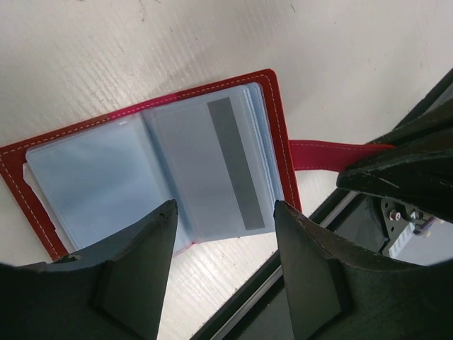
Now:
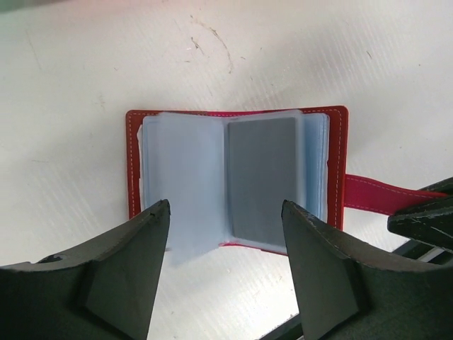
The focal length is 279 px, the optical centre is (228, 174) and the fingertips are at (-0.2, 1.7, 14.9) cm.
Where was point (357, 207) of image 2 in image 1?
[307, 169]
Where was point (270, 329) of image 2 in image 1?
[217, 308]
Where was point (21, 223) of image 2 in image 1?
out of view
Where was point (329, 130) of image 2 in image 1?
[263, 99]
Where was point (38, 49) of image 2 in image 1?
out of view
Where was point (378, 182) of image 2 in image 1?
[324, 142]
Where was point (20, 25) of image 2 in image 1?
out of view
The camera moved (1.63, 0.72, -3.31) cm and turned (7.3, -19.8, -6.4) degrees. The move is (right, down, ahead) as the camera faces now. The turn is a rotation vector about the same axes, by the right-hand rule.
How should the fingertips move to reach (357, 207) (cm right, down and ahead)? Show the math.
Match in image 1: (307, 169)
Lens distortion: small
Corrected for the turn = (307, 169) rotated by (-7.3, 19.8, 6.4) degrees = (427, 224)
Parallax in x = 427 - 357 = 70 px
Pixels from centre = 427 - 228 = 199 px
Depth = (focal length · move right - pixels from centre · move ahead) / parallax = (279 · 1.63 - 199 · (-3.31)) / 70 = (454.77 - (-658.69)) / 70 = 1113.46 / 70 = 15.9 cm
Right of the camera = (x - centre x) · depth / focal length = (357 - 228) · 15.9 / 279 = 7.4 cm
Down from the camera = (y - centre y) · depth / focal length = (207 - 174) · 15.9 / 279 = 1.9 cm
From the fingertips = (right, down, depth) - fingertips = (7.4, 1.9, 15.9) - (-0.2, 1.7, 14.9) = (7.6, 0.2, 1.0) cm
Between the fingers? no
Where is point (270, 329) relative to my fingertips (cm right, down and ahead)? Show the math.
Match in image 1: (217, 308)
Lens distortion: small
Corrected for the turn = (217, 308) rotated by (-7.3, 19.8, 6.4) degrees = (300, 365)
Parallax in y = 365 - 329 = 36 px
Pixels from centre = 365 - 174 = 191 px
Depth = (focal length · move down - pixels from centre · move ahead) / parallax = (279 · 0.72 - 191 · (-3.31)) / 36 = (200.88 - (-632.21)) / 36 = 833.09 / 36 = 23.1 cm
Right of the camera = (x - centre x) · depth / focal length = (270 - 228) · 23.1 / 279 = 3.5 cm
Down from the camera = (y - centre y) · depth / focal length = (329 - 174) · 23.1 / 279 = 12.8 cm
From the fingertips = (right, down, depth) - fingertips = (3.5, 12.8, 23.1) - (-0.2, 1.7, 14.9) = (3.7, 11.1, 8.2) cm
Between the fingers? no
